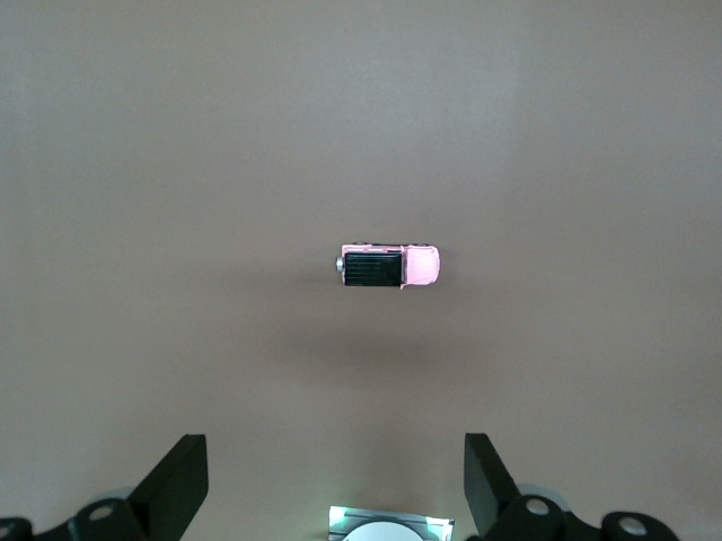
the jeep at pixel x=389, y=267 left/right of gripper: Right
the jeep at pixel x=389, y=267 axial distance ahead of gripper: 38.4 centimeters
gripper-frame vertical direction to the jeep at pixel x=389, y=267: Up
